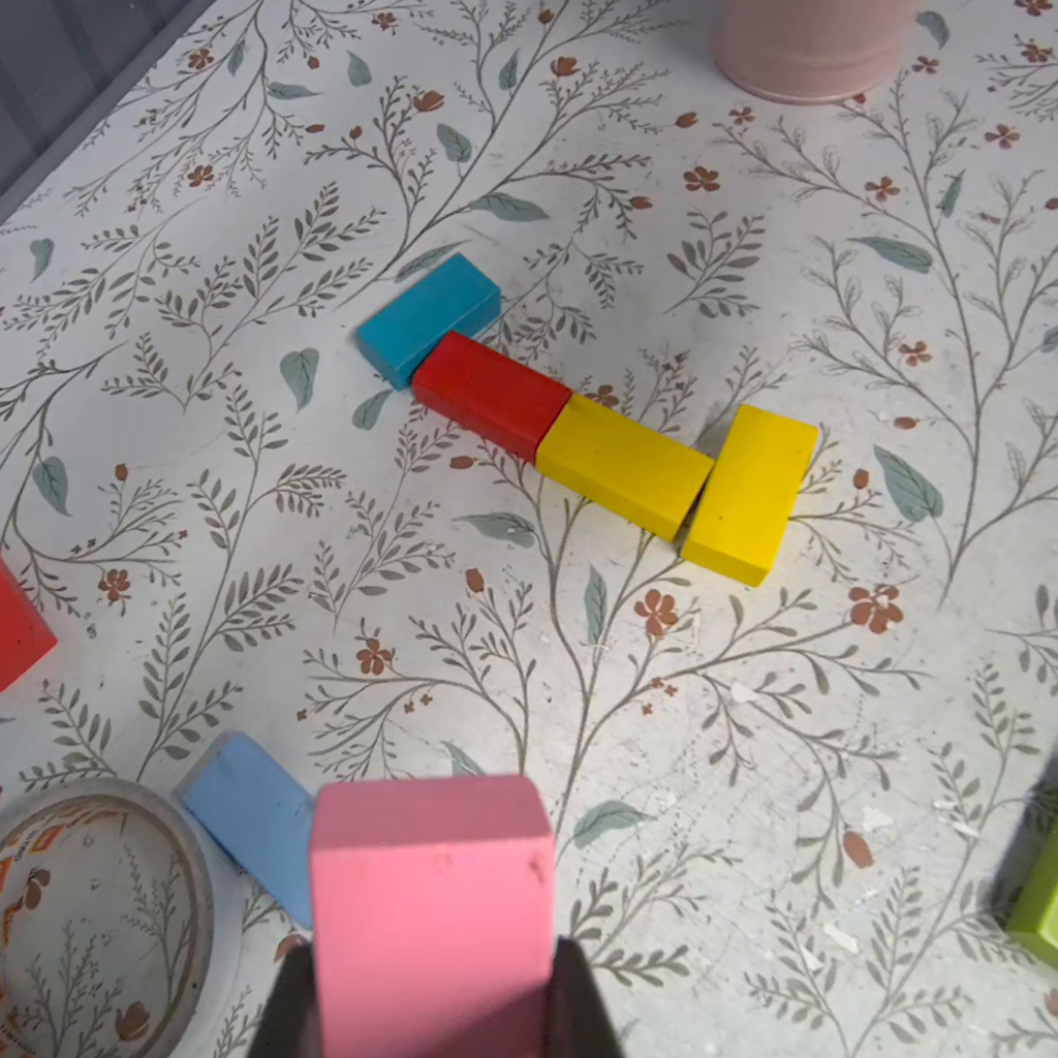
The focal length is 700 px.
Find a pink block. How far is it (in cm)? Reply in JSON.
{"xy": [429, 857], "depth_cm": 7.7}
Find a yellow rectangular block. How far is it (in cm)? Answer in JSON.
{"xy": [601, 456], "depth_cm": 26.7}
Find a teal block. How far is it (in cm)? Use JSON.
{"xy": [449, 301], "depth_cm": 30.3}
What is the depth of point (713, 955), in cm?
21.5
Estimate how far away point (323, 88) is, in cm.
38.7
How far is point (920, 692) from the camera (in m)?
0.237
